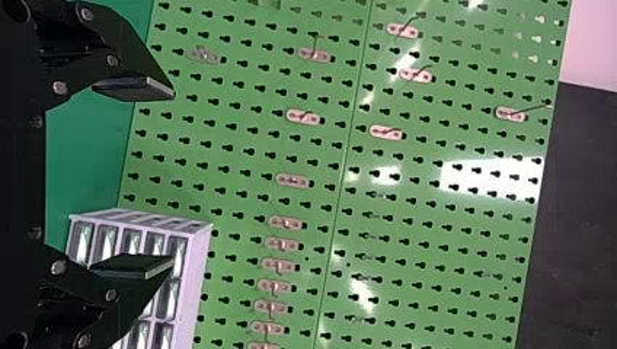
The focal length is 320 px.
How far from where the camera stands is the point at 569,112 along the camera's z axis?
833mm

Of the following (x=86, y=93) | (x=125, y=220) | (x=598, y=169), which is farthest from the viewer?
(x=598, y=169)

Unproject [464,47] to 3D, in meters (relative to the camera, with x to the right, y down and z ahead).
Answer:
(0.382, -0.315, 0.757)

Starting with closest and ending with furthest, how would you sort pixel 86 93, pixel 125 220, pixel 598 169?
pixel 86 93 < pixel 125 220 < pixel 598 169

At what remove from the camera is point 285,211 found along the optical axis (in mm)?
732

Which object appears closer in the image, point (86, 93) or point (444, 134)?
point (86, 93)

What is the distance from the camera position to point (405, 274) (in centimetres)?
75.0

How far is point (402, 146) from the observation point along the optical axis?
29.45 inches

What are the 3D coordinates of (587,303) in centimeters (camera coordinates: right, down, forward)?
(75.9, 34.4, 84.6)

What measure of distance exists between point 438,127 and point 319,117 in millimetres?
289

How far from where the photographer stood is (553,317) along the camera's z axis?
2.762ft

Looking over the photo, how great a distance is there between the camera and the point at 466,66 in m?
0.757

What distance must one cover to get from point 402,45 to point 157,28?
1.891ft

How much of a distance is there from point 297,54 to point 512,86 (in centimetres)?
53.3

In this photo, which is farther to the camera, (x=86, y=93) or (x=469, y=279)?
(x=469, y=279)

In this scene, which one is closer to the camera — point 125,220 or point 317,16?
point 125,220

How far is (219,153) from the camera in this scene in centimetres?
72.1

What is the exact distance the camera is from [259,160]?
2.386 feet

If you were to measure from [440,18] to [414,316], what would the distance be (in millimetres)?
728

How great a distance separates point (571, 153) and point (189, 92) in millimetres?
988

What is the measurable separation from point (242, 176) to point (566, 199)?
85.1cm

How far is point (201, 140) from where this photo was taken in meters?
0.717

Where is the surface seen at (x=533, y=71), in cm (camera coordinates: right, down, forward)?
(55.8, -25.9, 76.9)
